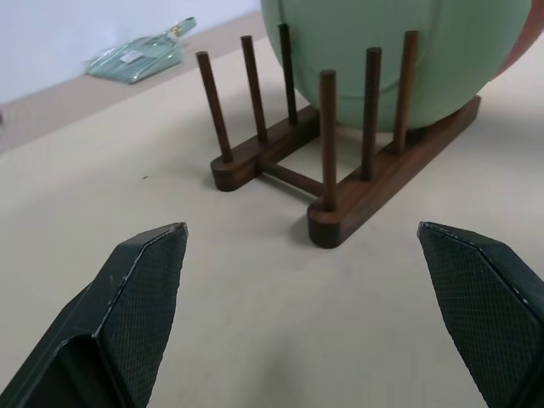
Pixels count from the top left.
**Depth estimate for the spot at (351, 163), please. [centimetres] Leave out the unit.**
26.2

**Can you tell if the spot at (464, 87) is closer to the camera than the spot at (430, 262)?**
No

**Can you tell me whether the spot at (92, 86) or the spot at (269, 334) is closer to the camera?**
spot at (269, 334)

**I want to know how far the spot at (250, 187) is from the camera. [centimetres] Leave out the unit.**
25.4

**The spot at (507, 251) from the spot at (464, 87), distance (centimetres)? Leave out the unit.**
17.4

**Depth to the spot at (507, 251), please. [centimetres] Leave out the unit.**
7.4

**What's the straight distance from the spot at (351, 163) over to the spot at (430, 262) (centimetres)? Leave out the unit.**
17.3

